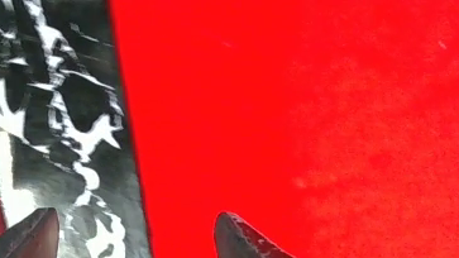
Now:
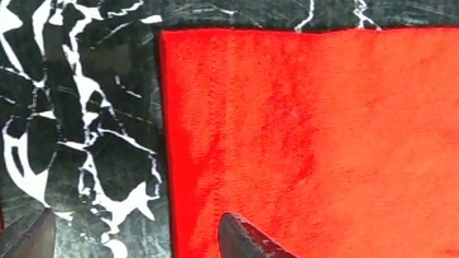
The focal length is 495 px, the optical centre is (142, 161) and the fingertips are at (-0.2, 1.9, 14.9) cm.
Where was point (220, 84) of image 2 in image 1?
[162, 24]
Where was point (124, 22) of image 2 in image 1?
out of view
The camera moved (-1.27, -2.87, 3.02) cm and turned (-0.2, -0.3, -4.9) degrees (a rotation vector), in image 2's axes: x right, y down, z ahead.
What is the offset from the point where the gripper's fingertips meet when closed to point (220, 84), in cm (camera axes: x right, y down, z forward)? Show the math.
Same point in image 1: (162, 24)
Lens distortion: small
Corrected for the turn = (162, 24) rotated by (0.2, 0.3, 4.9) degrees = (176, 24)
Shift in y = 24 - 84 = -60 px
Pixels from centre = 24 - 161 = -137 px
Depth = (focal length × move down - pixels from centre × move ahead) / shift = (495 × (-2.87) - (-137) × 3.02) / (-60) = (-1420.65 - (-413.74)) / (-60) = -1006.91 / (-60) = 16.8 cm
Right of the camera = (x - centre x) × depth / focal length = (220 - 142) × 16.8 / 495 = 2.6 cm
Down from the camera = (y - centre y) × depth / focal length = (84 - 161) × 16.8 / 495 = -2.6 cm
From the fingertips = (right, down, depth) - fingertips = (2.6, -2.6, 16.8) - (-0.2, 1.9, 14.9) = (2.8, -4.5, 1.9) cm
Between the fingers? no
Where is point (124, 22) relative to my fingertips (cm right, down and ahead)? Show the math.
Same point in image 1: out of view, so can't triangulate
Estimated depth ≈ 16.0 cm
Right of the camera = (x - centre x) × depth / focal length = (124 - 142) × 16.0 / 495 = -0.6 cm
Down from the camera = (y - centre y) × depth / focal length = (22 - 161) × 16.0 / 495 = -4.5 cm
From the fingertips = (right, down, depth) - fingertips = (-0.6, -4.5, 16.0) - (-0.2, 1.9, 14.9) = (-0.4, -6.4, 1.1) cm
Between the fingers? no
